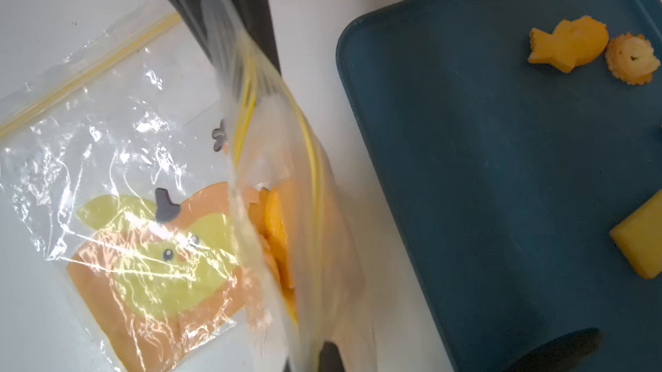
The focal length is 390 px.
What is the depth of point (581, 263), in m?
0.270
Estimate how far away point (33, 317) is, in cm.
25.3
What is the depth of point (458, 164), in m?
0.283
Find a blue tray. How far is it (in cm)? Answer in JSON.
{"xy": [519, 156], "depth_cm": 28.6}
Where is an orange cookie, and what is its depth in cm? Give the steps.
Position in the image: (630, 58)
Edges: (619, 36), (643, 83)
Size in the image = sqrt((643 - 619)^2 + (83 - 36)^2) = 53 px
Physical size ≈ 3.9 cm
Distance from the camera = focal length * physical size / size in the image = 390 * 3.9 / 53 = 28.7 cm
